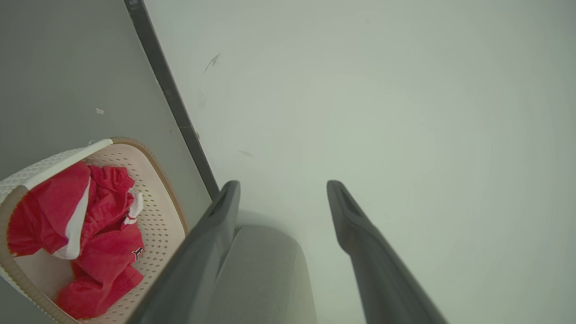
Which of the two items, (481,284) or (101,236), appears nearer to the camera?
(101,236)

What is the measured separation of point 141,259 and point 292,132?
442mm

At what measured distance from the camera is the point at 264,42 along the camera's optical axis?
47.4 cm

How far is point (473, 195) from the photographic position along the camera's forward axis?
0.584 m

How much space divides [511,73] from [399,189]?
35.9 centimetres

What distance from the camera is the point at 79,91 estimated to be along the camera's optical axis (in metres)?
0.386

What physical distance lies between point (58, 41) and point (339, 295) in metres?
1.283

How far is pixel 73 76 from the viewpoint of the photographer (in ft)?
1.230

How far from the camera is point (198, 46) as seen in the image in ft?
1.655

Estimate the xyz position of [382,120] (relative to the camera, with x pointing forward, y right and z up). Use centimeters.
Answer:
(52.2, 22.5, 8.3)

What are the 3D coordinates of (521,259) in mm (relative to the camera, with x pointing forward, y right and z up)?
(673, 769, -340)

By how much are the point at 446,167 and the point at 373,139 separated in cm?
20.0

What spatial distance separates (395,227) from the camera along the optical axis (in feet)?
2.344

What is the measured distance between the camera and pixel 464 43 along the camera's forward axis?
39.9 cm

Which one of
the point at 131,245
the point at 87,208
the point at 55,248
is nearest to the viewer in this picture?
the point at 55,248

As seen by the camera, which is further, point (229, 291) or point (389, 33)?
point (229, 291)

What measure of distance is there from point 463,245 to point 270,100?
0.765 metres

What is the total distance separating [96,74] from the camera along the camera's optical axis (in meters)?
0.416

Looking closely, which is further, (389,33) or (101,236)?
(389,33)

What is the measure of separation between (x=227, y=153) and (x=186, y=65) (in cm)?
26.4

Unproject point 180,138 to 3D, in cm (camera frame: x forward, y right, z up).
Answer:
(64.6, -31.5, 5.0)

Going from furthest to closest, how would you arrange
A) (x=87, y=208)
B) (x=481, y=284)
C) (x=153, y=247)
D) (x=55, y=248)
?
(x=481, y=284) > (x=153, y=247) > (x=87, y=208) > (x=55, y=248)

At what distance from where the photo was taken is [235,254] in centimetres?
66.9
